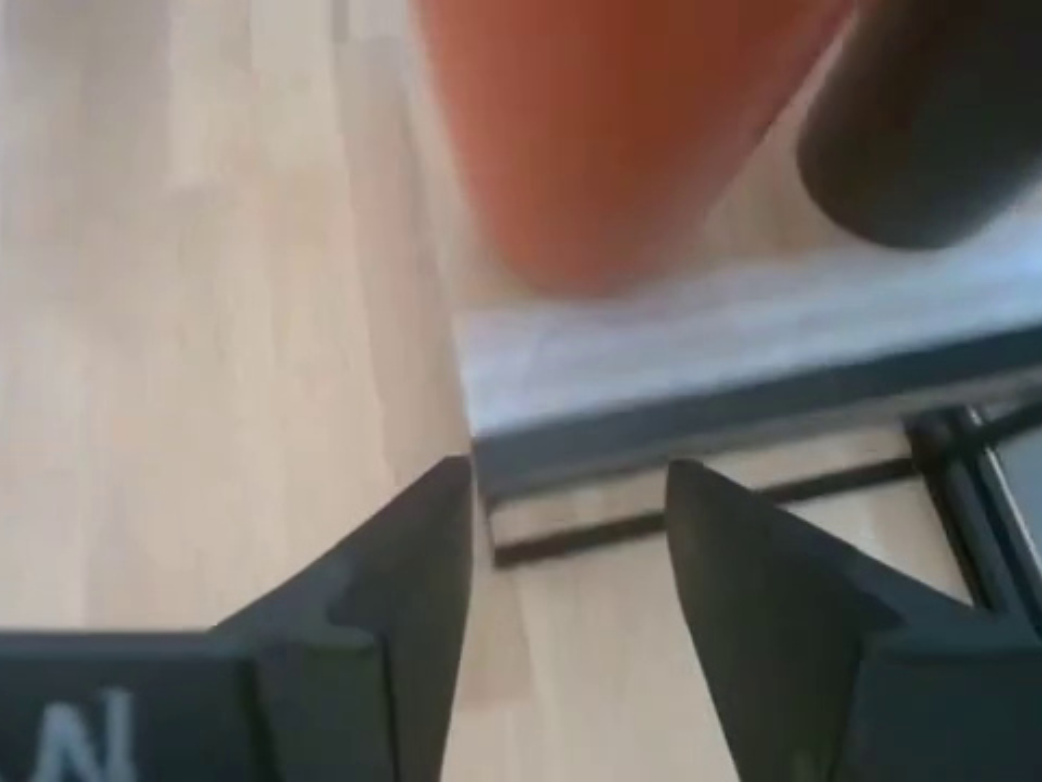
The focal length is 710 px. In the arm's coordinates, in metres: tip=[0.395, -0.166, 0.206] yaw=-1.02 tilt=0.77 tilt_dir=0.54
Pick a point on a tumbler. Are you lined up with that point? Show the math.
Tumbler: pixel (984, 109)
Going straight down, the gripper lands at: (517, 629)
Error right in the image: about 0.090 m
Error up in the image: about 0.084 m
Image right, in the arm's axes = (cos(yaw), sin(yaw)) = (cos(-1.02), sin(-1.02)) = (0.523, -0.852)
Image up, in the arm's axes = (-sin(yaw), cos(yaw)) = (0.852, 0.523)
Move = error right * image right + error up * image up = 0.090 * (0.523, -0.852) + 0.084 * (0.852, 0.523) = (0.119, -0.033) m
Goal = tip + move = (0.395, -0.166) + (0.119, -0.033) = (0.514, -0.199) m
Length of the move = sqrt(0.119^2 + (-0.033)^2) = 0.123 m
Lined up (within 0.02 m)? 0.123 >= 0.02, so no
